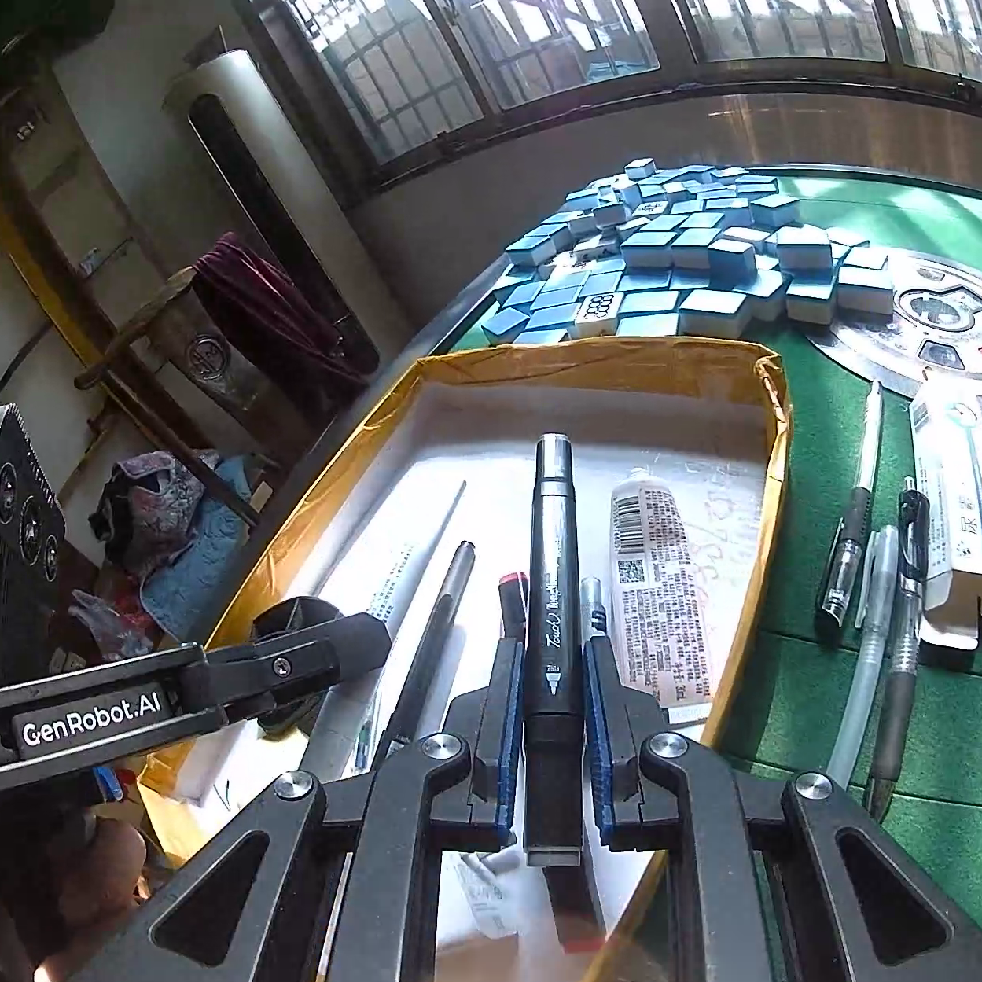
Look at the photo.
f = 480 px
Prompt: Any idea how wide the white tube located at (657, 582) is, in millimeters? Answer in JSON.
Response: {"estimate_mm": 32}

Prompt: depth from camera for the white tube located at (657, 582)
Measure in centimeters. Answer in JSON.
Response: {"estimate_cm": 17.3}

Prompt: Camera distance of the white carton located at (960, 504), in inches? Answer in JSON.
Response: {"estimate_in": 5.6}

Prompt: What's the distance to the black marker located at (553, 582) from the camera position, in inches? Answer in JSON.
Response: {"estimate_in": 5.2}

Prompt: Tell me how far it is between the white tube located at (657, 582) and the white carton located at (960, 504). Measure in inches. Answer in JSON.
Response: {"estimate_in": 5.3}

